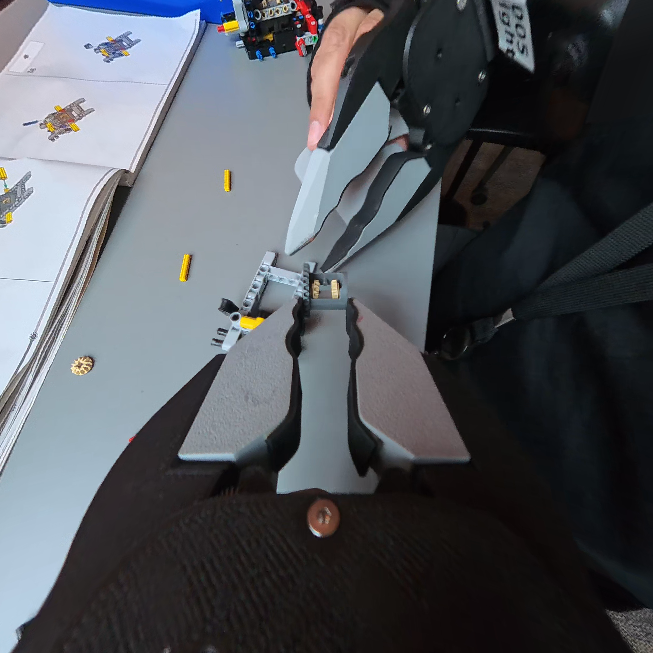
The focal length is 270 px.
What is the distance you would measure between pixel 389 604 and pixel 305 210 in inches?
6.63

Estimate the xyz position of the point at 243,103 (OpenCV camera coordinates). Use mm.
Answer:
(-88, -235, 289)

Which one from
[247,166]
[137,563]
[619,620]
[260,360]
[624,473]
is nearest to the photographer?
[137,563]

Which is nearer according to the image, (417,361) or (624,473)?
(417,361)

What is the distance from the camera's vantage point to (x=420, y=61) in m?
0.139

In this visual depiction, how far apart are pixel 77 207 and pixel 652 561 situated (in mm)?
418

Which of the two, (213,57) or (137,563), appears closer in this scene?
(137,563)

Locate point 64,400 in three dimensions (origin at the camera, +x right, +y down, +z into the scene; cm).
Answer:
(-17.3, 4.9, 18.1)

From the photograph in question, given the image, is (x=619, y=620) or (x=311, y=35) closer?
(x=311, y=35)

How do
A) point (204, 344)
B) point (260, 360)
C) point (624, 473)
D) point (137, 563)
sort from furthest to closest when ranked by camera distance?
point (204, 344)
point (624, 473)
point (260, 360)
point (137, 563)

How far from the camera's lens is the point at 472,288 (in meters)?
0.230

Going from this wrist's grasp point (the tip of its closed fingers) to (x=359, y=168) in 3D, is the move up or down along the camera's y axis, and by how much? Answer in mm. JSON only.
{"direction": "up", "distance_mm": 78}

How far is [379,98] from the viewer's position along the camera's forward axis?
0.145 m

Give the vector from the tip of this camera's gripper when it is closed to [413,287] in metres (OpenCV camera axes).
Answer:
(0.068, -0.015, 0.062)

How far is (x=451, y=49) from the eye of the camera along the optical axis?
0.472ft

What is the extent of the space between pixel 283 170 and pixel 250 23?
187 millimetres

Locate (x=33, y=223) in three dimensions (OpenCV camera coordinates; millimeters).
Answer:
(-236, -83, 220)

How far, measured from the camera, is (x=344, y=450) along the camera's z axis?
172 mm

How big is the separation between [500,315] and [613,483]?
107mm

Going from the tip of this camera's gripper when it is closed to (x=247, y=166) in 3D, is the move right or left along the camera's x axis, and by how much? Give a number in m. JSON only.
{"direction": "left", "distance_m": 0.074}

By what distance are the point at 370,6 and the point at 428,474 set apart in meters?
0.223

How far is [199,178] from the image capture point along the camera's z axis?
0.828 feet

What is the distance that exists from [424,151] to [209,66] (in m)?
0.299

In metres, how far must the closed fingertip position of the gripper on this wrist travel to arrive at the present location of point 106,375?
0.161

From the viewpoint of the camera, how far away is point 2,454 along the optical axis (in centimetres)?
16.7

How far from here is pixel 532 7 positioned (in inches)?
4.49

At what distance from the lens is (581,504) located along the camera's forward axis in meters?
0.148
